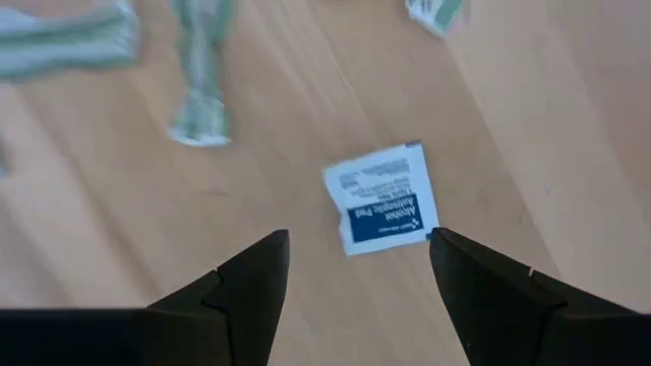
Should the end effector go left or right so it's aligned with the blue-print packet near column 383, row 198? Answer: right
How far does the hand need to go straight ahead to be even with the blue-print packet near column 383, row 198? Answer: around 5.2 cm
